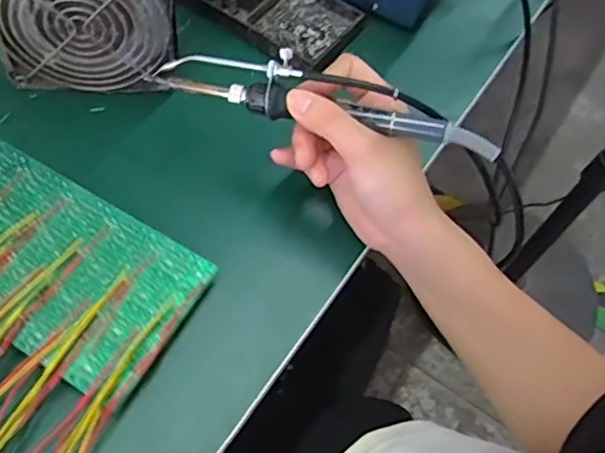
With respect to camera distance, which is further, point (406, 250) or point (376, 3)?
point (376, 3)

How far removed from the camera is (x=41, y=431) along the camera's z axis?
30.9cm

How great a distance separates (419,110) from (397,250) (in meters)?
0.086

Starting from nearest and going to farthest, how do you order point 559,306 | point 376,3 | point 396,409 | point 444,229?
point 444,229 < point 376,3 < point 396,409 < point 559,306

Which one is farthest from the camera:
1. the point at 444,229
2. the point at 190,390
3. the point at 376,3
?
the point at 376,3

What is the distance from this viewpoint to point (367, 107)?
0.362m

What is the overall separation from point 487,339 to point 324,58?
9.41 inches

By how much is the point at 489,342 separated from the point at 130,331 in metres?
0.227

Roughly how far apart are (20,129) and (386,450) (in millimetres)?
368

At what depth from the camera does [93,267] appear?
35.2 cm

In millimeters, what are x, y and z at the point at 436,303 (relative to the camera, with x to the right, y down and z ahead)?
(86, 50, 398)

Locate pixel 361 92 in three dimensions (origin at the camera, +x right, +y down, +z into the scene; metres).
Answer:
(0.034, -0.079, 0.360)

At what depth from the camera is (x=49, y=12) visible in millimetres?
372

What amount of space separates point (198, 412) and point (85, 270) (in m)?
0.106

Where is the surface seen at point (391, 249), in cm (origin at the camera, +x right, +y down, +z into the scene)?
(5.5, 1.4, 38.4)

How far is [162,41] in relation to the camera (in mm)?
399

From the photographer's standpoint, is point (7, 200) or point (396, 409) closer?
point (7, 200)

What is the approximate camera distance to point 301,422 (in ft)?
2.029

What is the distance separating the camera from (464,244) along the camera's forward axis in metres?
0.384

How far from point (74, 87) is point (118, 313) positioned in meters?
0.184

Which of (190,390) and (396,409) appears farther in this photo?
(396,409)

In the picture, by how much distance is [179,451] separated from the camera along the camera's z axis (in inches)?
12.98

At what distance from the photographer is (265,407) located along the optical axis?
61.5 centimetres
